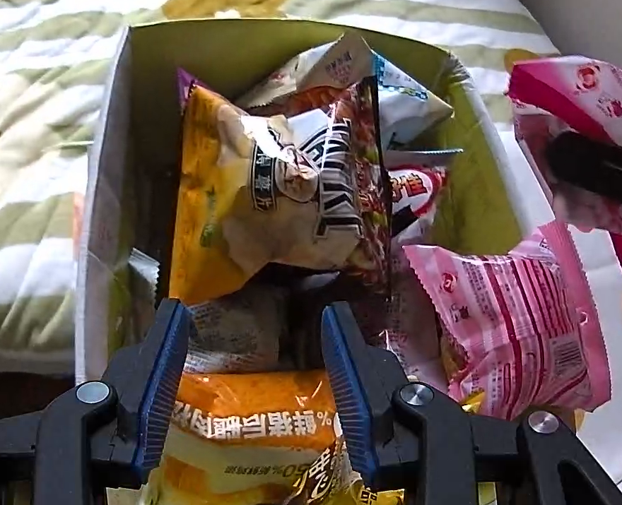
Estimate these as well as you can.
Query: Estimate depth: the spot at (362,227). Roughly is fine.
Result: 0.21 metres
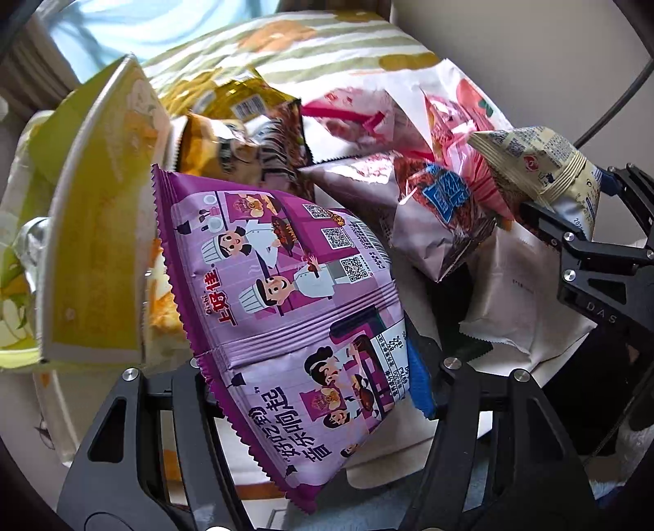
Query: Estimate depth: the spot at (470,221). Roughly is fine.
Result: 0.15 metres
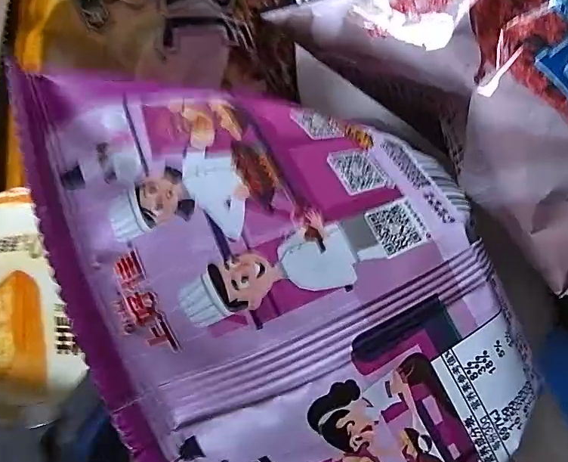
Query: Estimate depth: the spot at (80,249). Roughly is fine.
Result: 0.07 metres
